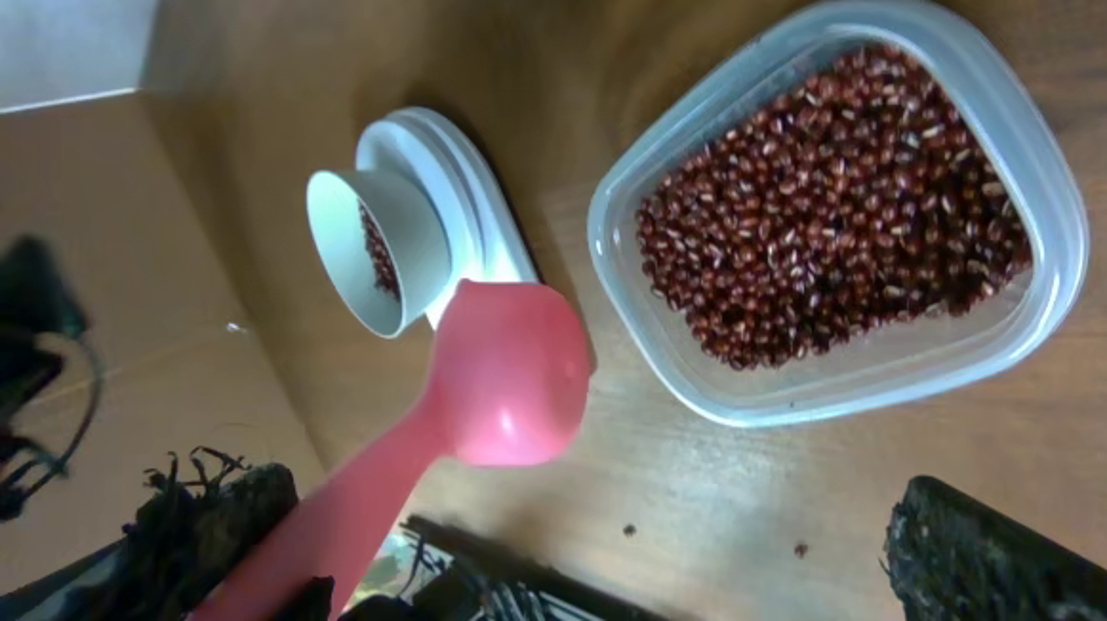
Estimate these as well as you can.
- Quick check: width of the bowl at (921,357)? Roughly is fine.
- 0.12 m
